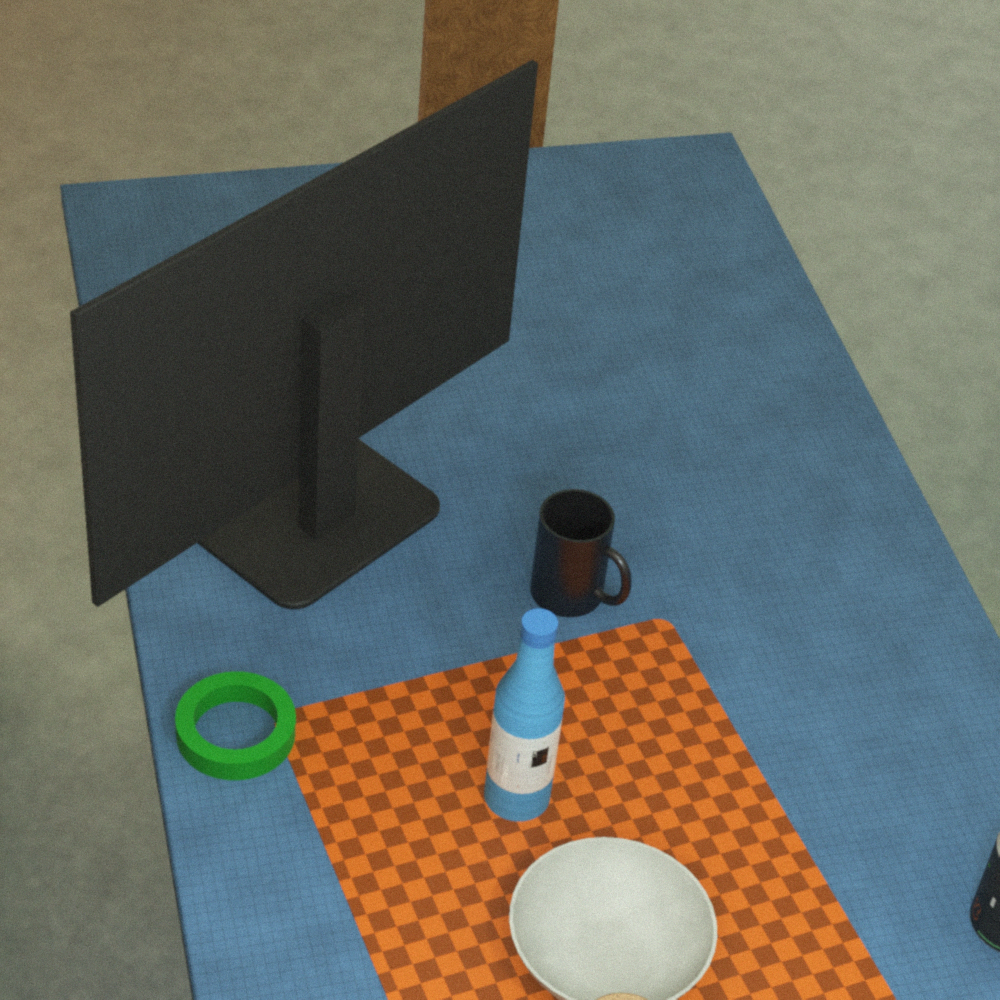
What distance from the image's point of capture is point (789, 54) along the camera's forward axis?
412.1 cm

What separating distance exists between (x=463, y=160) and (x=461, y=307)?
0.187m

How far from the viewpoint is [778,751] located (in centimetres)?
205.0

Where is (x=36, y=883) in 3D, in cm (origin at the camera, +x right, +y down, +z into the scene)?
(-56.1, 46.4, 267.0)

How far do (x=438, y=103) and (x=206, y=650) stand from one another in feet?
4.333

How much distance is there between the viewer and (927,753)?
2062 mm

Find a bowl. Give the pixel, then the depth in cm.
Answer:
[612,921], 189.3 cm

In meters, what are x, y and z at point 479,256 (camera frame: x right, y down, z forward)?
(-0.020, -0.242, 2.187)

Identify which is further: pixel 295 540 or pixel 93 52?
pixel 93 52

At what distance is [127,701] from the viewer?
288.4cm

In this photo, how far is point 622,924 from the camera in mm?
1892

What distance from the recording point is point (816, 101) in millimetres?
4015

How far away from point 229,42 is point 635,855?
2.471m

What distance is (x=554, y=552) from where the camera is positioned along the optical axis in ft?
6.879

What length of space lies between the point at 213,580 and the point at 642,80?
2122 mm

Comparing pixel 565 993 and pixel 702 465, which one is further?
pixel 702 465

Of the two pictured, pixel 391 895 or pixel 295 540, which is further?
pixel 295 540

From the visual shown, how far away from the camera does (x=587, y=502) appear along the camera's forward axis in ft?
7.006
